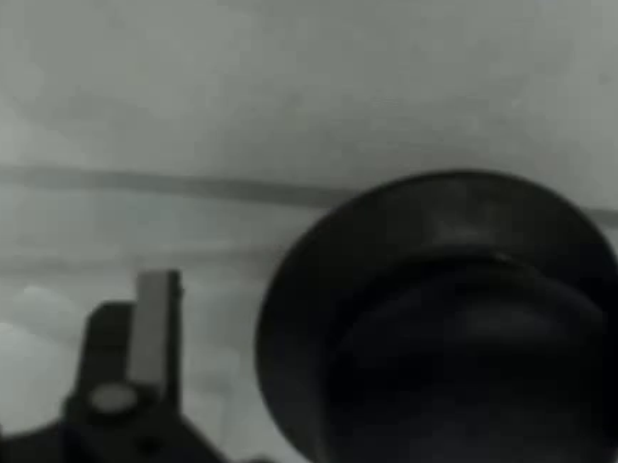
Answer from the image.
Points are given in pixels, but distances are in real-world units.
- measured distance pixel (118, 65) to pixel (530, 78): 7.4 centimetres
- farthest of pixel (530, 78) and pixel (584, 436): pixel (530, 78)
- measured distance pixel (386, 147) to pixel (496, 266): 4.1 centimetres
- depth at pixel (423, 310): 15.6 centimetres
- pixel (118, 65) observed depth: 18.2 centimetres
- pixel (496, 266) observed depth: 16.2 centimetres
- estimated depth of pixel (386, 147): 19.5 centimetres
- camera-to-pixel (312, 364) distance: 17.2 centimetres
